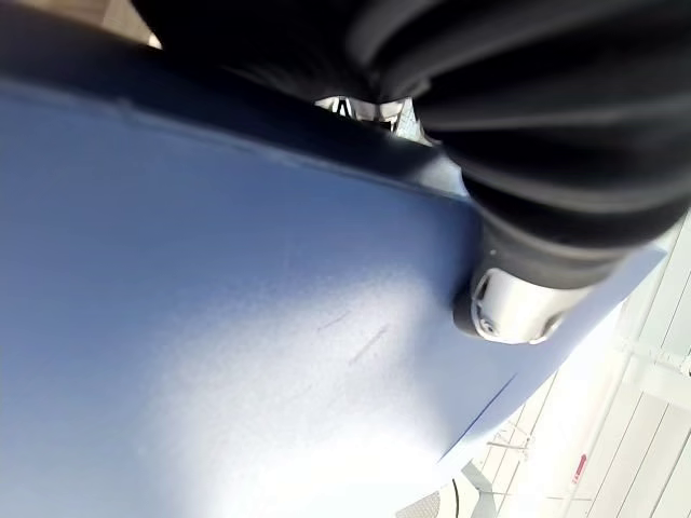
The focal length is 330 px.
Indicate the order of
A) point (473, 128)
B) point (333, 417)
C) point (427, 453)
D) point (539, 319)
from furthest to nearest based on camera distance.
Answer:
point (427, 453) > point (333, 417) > point (539, 319) > point (473, 128)

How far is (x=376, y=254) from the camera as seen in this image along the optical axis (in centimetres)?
7.3

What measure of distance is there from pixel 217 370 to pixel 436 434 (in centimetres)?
13.6

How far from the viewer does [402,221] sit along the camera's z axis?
71 mm

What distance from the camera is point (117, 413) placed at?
66 mm

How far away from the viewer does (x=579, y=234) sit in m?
0.063

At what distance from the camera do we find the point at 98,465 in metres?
0.072

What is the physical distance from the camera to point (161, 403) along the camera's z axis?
0.230 ft

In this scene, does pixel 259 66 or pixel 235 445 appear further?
pixel 235 445

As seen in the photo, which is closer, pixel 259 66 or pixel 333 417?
pixel 259 66

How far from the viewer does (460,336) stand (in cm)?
11.2

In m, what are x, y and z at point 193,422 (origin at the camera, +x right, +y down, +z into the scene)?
(-0.039, 0.037, 0.079)

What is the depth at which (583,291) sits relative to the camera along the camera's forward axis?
0.083m

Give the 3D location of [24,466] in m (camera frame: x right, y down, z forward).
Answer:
(-0.066, 0.039, 0.063)

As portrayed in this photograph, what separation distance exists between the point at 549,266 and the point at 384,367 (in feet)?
0.179

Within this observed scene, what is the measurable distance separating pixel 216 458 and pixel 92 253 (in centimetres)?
7.0

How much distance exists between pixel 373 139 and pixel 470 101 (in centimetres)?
2.6

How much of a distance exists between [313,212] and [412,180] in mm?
23

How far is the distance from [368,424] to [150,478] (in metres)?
0.070

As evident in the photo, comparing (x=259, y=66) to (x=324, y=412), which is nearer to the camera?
(x=259, y=66)

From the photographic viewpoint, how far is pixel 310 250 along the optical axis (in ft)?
0.211

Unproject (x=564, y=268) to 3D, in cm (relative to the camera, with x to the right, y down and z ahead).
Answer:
(4.8, 0.0, 7.6)

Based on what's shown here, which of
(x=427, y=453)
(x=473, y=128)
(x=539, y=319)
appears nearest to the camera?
(x=473, y=128)
